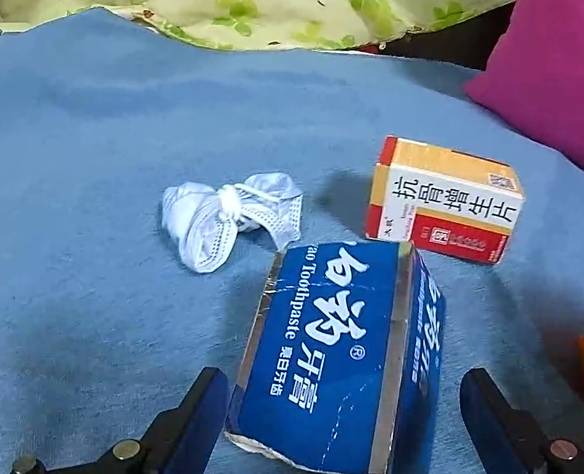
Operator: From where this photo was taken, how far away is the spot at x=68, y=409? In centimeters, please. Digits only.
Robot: 13.5
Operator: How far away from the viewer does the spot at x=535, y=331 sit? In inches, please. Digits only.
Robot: 6.7
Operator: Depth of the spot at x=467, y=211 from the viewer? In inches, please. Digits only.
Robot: 7.4
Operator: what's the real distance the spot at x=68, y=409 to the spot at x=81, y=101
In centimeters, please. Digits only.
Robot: 32.4
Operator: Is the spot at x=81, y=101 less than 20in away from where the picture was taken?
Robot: yes
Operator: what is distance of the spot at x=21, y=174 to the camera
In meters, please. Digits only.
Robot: 0.262
